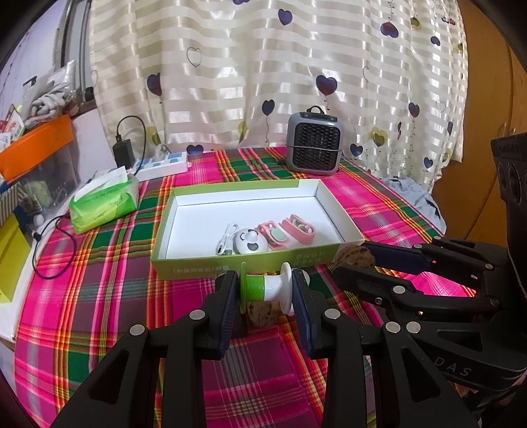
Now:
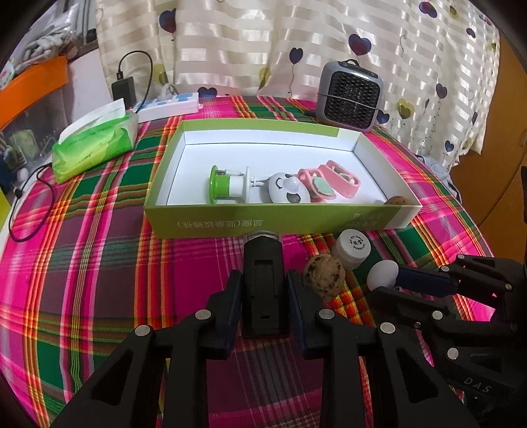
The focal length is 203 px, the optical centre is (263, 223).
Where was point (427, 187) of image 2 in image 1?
[390, 214]
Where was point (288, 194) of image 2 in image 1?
[249, 244]
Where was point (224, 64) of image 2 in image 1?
[207, 124]
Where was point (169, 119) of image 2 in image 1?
[164, 178]
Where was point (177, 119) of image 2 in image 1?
[170, 179]
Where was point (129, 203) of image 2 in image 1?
[139, 254]
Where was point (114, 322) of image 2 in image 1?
hidden
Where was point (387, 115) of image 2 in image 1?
[360, 147]
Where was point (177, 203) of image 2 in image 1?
[173, 257]
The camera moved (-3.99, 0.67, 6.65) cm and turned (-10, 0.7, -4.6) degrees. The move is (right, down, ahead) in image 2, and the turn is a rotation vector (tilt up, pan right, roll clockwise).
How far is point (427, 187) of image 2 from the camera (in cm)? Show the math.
Match in image 1: (390, 214)
Lens distortion: too large to triangulate
Estimated depth ≈ 25.4 cm
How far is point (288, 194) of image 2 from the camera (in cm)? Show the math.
Match in image 1: (249, 244)
Lens distortion: small
Without the rotation = (249, 244) rotated by (10, -0.7, 4.6) degrees = (246, 207)
Shift in x = 246 - 288 = -42 px
Pixels from centre = 246 - 263 = -17 px
Depth = (focal length × move right - pixels from centre × move ahead) / shift = (203 × (-3.99) - (-17) × 6.65) / (-42) = (-809.97 - (-113.05)) / (-42) = -696.92 / (-42) = 16.6 cm
